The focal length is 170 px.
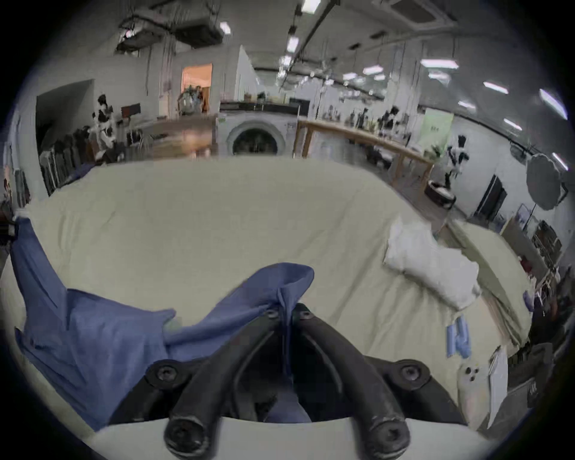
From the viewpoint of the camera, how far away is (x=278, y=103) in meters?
0.993

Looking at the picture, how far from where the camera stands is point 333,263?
0.307 metres

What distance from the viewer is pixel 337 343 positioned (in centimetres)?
7.3

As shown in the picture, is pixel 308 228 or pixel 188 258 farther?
pixel 308 228

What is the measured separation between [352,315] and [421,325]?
0.149m

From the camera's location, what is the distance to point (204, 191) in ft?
1.446

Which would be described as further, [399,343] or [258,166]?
[258,166]

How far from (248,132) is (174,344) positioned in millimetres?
1321

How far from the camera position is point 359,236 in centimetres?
37.9

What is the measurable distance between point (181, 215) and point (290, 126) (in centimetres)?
108.5

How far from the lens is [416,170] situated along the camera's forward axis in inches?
141.68

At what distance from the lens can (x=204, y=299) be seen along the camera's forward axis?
0.733ft

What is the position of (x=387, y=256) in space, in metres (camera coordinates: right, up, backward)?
(0.218, -0.057, -0.327)

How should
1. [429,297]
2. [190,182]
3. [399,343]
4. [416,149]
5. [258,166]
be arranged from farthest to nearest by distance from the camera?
1. [416,149]
2. [258,166]
3. [190,182]
4. [429,297]
5. [399,343]

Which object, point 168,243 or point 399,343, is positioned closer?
point 399,343

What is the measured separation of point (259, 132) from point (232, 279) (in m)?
1.197

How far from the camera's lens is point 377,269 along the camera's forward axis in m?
0.308

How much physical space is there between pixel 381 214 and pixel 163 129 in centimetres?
166.6

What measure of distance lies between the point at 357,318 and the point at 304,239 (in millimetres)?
184

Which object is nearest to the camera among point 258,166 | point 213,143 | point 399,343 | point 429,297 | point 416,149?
point 399,343

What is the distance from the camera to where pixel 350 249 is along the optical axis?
343 millimetres

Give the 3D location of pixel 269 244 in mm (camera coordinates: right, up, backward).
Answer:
(-35, -27, -325)

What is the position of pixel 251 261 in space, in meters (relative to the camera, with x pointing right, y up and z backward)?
(-0.062, -0.055, -0.289)
